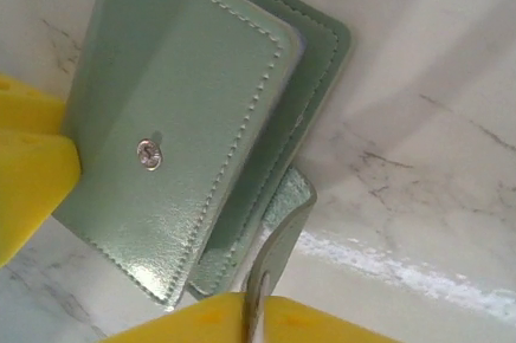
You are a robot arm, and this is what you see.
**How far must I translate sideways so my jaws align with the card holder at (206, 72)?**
From here, 1.2 cm left.

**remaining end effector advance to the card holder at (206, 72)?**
4.1 cm ahead.

